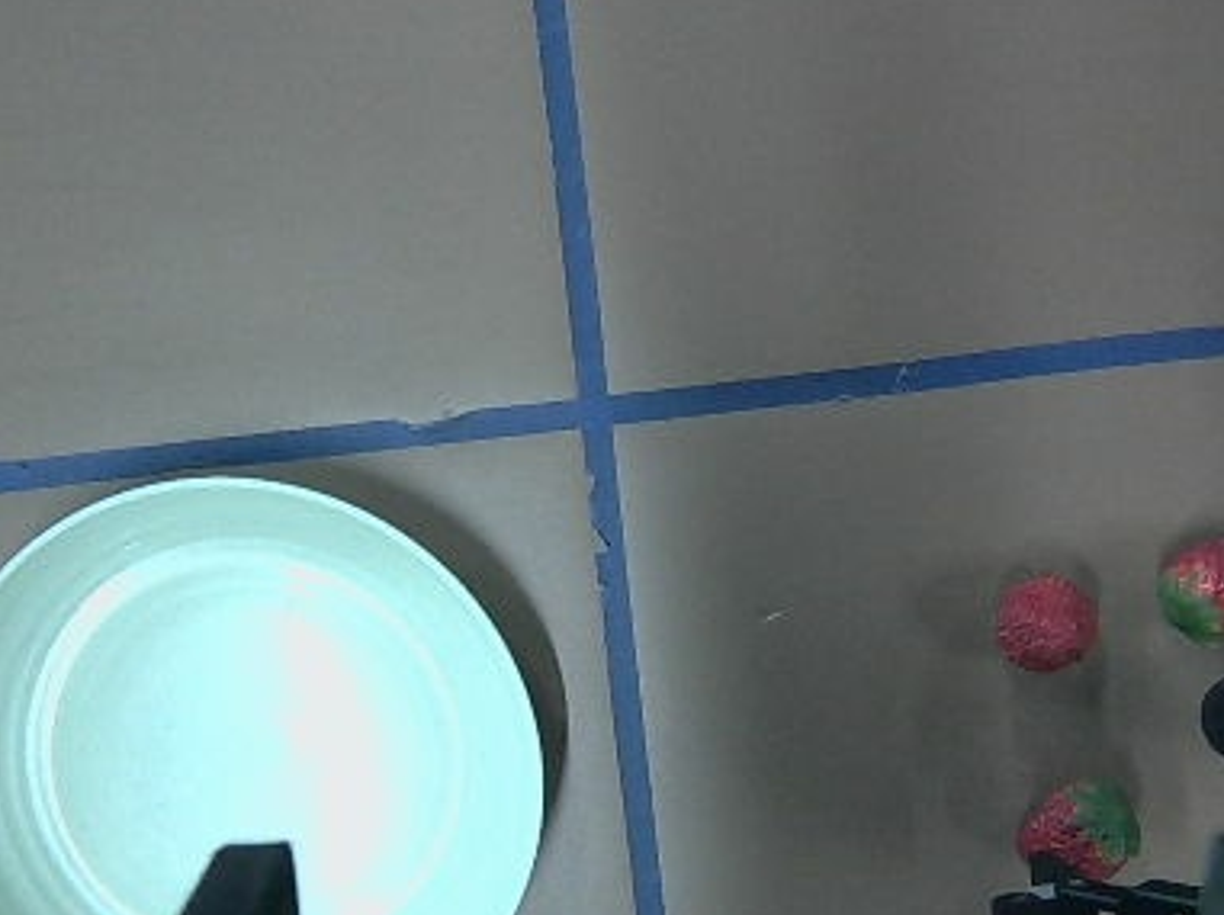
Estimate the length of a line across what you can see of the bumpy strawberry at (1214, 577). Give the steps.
Actual size ≈ 3.1 cm
Endpoints: (1214, 540), (1214, 640)
Size in the image = 640 - 540 = 100 px
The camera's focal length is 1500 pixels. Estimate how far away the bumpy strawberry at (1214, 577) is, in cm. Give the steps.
Distance from the camera = focal length × actual size / size in the image = 1500 × 3.1 / 100 = 46.5 cm
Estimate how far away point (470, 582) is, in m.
0.493
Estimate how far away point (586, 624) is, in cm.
49.4
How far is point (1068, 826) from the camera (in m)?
0.475
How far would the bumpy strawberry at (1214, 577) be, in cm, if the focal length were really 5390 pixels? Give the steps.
Distance from the camera = focal length × actual size / size in the image = 5390 × 3.1 / 100 = 167.1 cm
